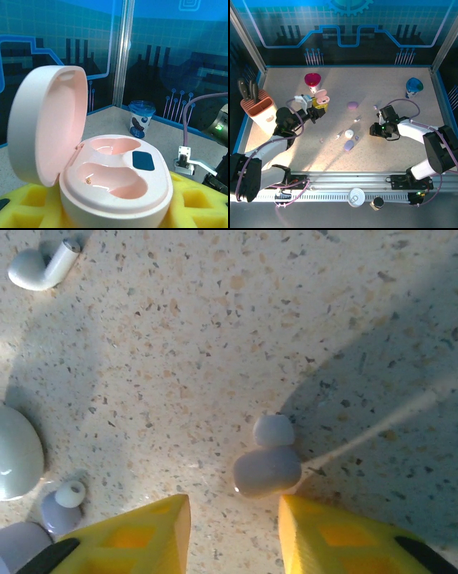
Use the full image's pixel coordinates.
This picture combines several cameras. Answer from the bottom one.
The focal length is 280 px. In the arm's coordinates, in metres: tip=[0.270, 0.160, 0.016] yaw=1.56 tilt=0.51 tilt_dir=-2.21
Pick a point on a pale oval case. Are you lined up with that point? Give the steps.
Pale oval case: pixel (16, 451)
Spot straight below the gripper: (242, 499)
Offset right in the image ~ -0.109 m
Offset up in the image ~ 0.008 m
Image right, in the arm's axes = (cos(yaw), sin(yaw)) = (cos(1.56), sin(1.56)) = (0.011, 1.000)
Image up, in the arm's axes = (-sin(yaw), cos(yaw)) = (-1.000, 0.011)
Move = offset right * image right + offset up * image up = -0.109 * (0.011, 1.000) + 0.008 * (-1.000, 0.011) = (-0.009, -0.109) m
Target = tip + move = (0.270, 0.160) + (-0.009, -0.109) = (0.261, 0.051) m
Length of the move = sqrt((-0.009)**2 + (-0.109)**2) = 0.109 m
Lined up (within 0.02 m)? 0.109 >= 0.02, so no
